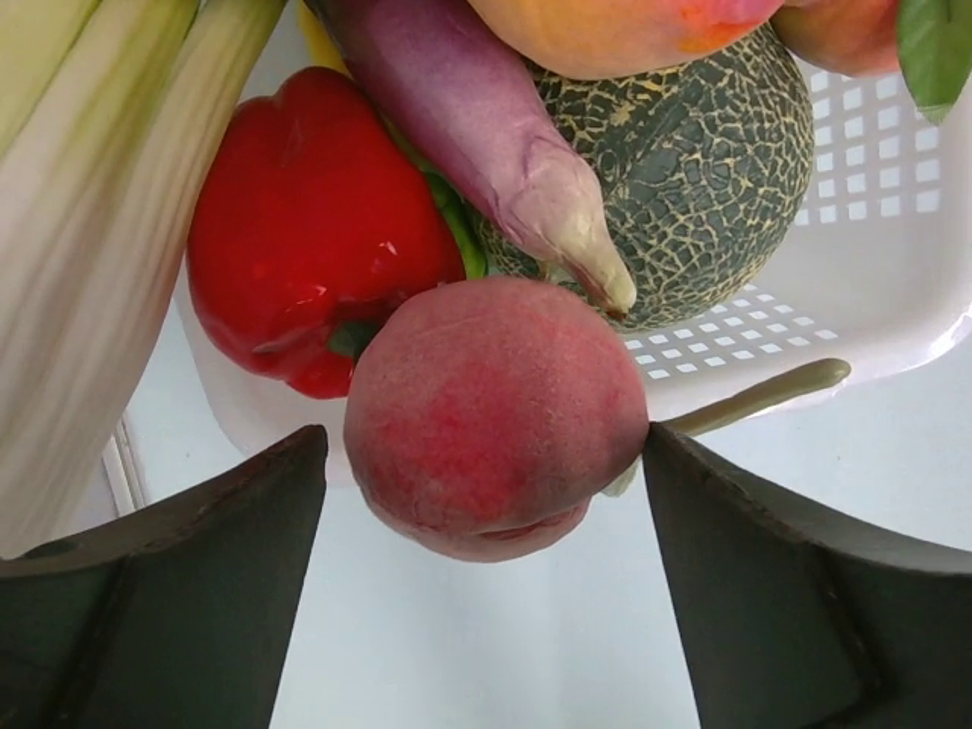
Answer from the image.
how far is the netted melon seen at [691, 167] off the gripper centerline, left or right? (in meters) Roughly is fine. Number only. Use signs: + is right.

0.06

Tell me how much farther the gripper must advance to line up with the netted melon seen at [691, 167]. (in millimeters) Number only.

61

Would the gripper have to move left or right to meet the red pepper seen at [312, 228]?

left

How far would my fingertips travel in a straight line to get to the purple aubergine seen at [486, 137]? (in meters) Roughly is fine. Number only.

0.07

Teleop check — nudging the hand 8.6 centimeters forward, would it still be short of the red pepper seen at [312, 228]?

no

